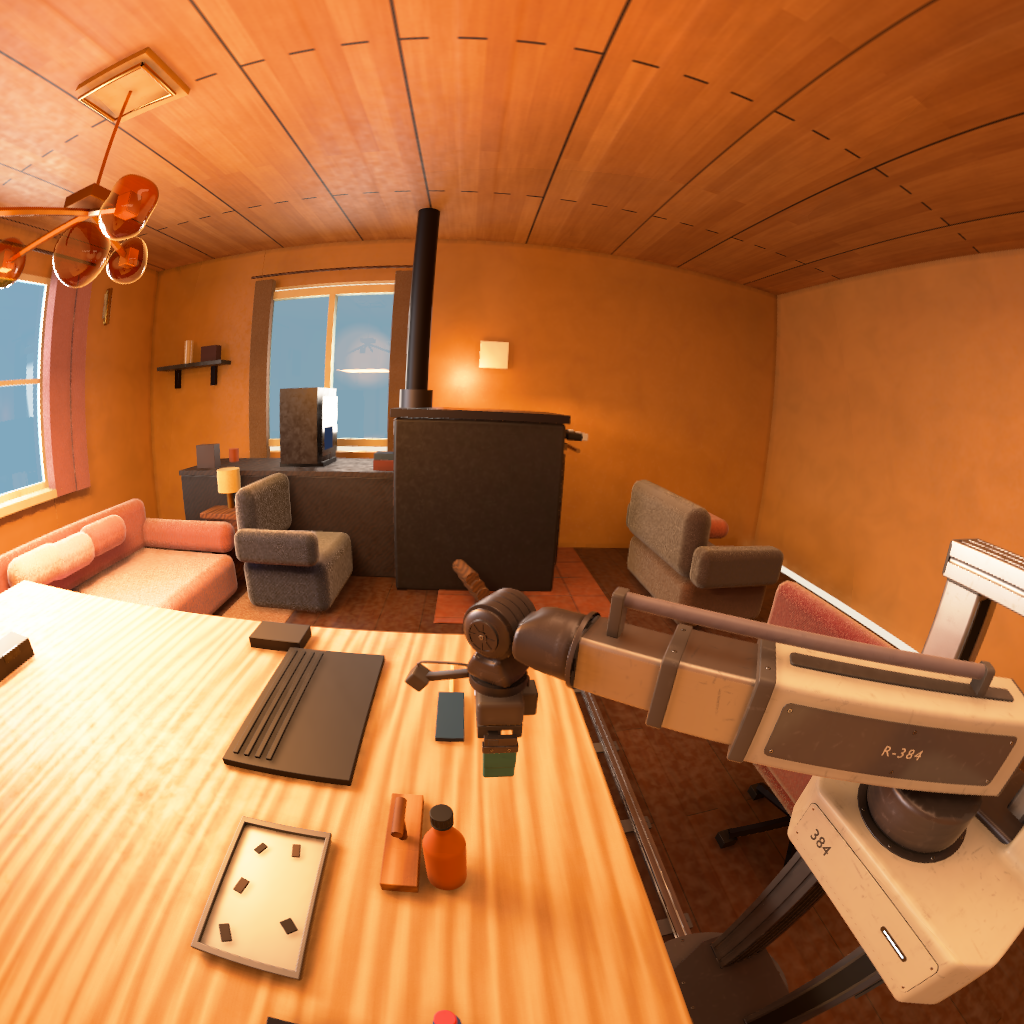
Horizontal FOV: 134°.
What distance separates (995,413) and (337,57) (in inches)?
164.37

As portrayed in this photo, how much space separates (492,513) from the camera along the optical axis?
10.182ft

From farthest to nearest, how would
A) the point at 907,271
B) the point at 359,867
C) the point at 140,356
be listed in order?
the point at 140,356, the point at 907,271, the point at 359,867

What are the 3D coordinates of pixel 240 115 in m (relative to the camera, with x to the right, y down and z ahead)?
(-1.388, -2.027, 1.257)

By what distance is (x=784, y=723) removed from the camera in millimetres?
288

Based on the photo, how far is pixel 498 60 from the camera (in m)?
1.15

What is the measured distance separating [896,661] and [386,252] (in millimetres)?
4413

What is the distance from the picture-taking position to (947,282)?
5.691 ft

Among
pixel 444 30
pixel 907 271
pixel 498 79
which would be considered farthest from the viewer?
pixel 907 271

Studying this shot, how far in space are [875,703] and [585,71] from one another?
7.474ft

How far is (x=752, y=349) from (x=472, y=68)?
3.99 meters

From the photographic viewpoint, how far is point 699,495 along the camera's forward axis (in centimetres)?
440.2

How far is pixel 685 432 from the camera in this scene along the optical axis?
4214 mm

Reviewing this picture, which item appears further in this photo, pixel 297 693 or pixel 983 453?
pixel 983 453

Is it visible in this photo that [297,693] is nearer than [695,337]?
Yes

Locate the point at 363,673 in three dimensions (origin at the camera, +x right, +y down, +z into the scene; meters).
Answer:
(-0.364, 0.396, 0.981)

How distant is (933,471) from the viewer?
7.095 feet

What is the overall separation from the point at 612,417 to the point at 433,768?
12.573ft

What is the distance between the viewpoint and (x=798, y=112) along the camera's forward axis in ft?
3.55

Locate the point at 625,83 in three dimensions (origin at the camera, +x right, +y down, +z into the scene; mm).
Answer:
(508, -1917, 1238)

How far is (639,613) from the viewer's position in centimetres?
301.5

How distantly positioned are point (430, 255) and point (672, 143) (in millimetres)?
1961

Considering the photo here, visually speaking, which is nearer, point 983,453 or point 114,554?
point 983,453
